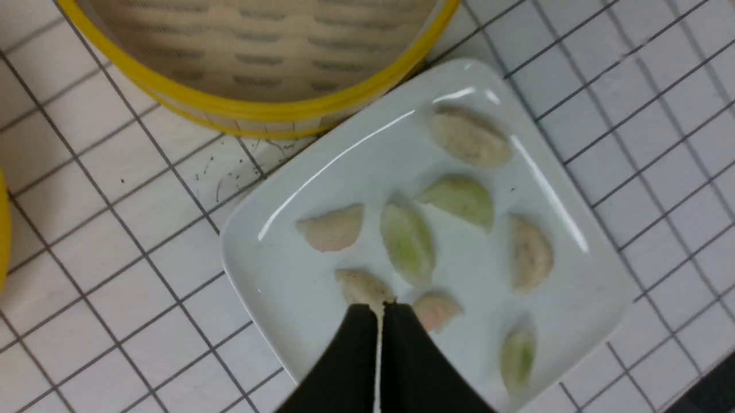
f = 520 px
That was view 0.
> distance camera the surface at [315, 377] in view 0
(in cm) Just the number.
8.4
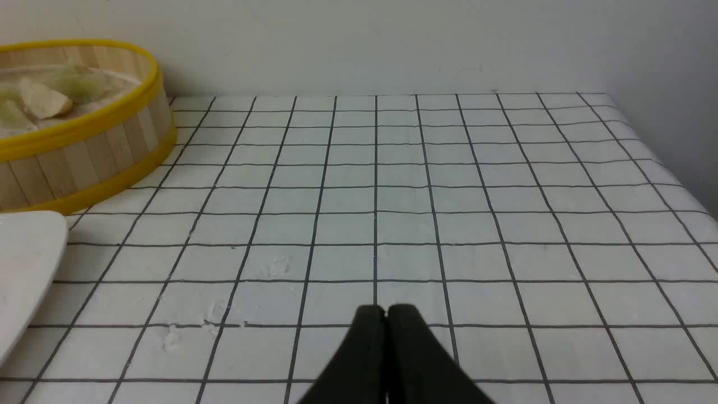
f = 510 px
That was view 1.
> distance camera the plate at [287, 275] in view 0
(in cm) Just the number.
36.1
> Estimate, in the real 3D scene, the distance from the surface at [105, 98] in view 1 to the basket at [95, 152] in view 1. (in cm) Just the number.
12.1
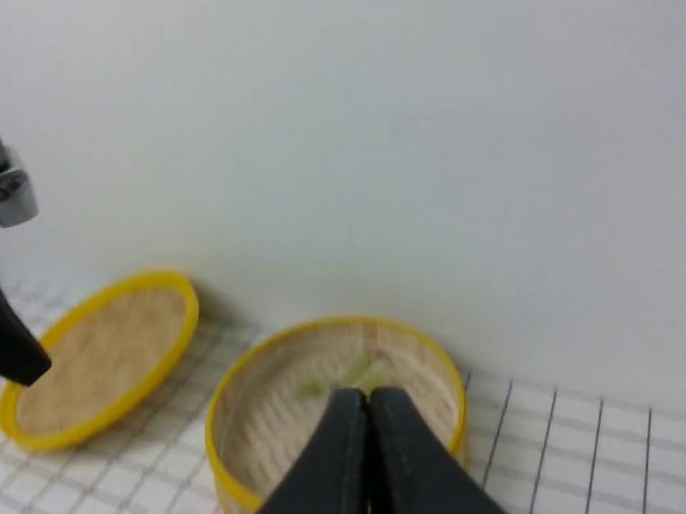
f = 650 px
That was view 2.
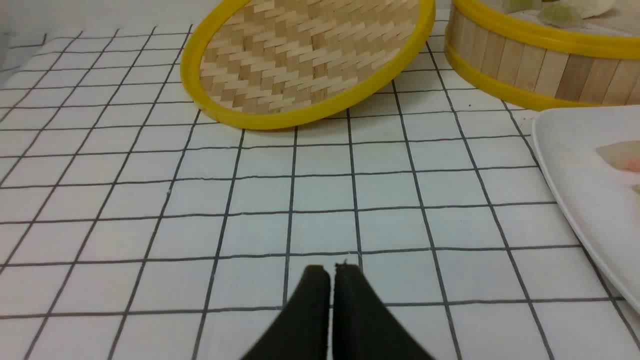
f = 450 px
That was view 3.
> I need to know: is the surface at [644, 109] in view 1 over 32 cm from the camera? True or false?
True.
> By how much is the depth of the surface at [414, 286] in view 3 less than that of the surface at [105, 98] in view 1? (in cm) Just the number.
24.1
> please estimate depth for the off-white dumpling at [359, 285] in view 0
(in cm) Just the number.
35.1
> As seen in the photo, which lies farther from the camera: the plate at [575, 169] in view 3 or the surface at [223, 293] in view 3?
plate at [575, 169] in view 3
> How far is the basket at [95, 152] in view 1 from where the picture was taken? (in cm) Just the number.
41.8
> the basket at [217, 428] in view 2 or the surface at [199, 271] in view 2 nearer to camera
basket at [217, 428] in view 2
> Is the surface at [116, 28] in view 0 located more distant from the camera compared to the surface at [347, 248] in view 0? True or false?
False.
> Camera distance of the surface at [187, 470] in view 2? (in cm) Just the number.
66.8
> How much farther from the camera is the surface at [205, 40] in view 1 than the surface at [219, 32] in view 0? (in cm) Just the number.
23.5
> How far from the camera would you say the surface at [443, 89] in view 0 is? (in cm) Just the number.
36.5
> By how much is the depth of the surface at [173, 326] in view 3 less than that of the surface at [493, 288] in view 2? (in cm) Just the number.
37.5
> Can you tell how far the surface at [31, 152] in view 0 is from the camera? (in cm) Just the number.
34.6
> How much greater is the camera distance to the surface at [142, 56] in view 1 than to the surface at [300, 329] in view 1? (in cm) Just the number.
19.4
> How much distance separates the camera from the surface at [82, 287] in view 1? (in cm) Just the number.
35.4
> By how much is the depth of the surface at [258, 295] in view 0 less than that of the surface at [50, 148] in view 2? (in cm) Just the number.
44.2
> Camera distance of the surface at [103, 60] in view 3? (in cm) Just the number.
50.4
